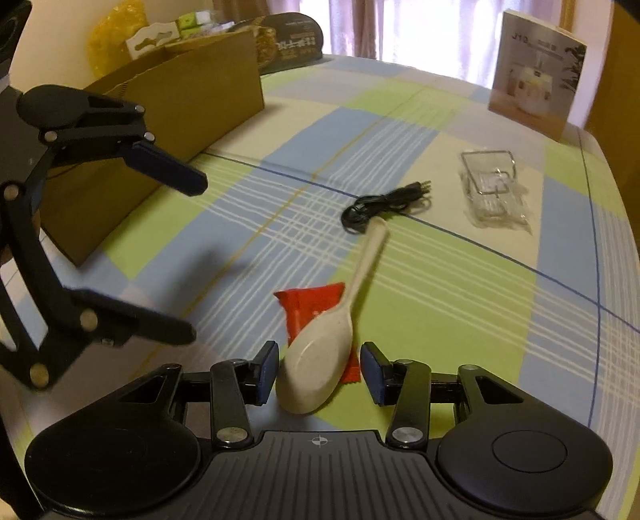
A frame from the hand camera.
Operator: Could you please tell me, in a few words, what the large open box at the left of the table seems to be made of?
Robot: Brown cardboard
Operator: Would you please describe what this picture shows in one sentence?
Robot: A black gripper reaches over a table with a checked cloth, where a wooden spoon lies across a red packet near a coiled black cable, a clear plastic packet and some boxes.
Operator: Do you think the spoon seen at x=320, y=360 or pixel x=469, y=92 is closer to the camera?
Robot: spoon seen at x=320, y=360
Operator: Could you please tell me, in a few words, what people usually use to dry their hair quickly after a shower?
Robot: A hair dryer
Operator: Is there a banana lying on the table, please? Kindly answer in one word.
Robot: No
